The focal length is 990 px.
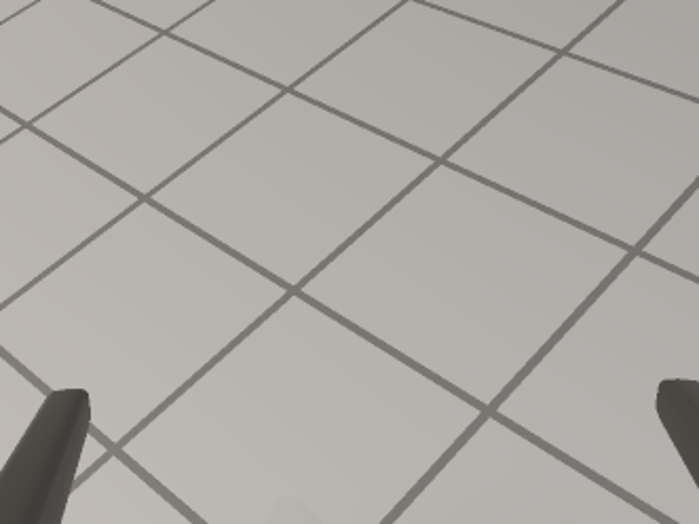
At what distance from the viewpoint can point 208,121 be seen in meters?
0.291

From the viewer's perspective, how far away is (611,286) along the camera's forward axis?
0.231m

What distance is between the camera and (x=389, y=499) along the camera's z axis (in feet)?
0.653

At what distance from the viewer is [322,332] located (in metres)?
0.231

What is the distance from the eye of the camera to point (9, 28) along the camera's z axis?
0.340 m

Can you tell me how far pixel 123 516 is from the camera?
7.97 inches

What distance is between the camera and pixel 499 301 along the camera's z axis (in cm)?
23.2

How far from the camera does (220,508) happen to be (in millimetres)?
202

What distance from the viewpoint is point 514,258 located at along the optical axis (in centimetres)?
24.0
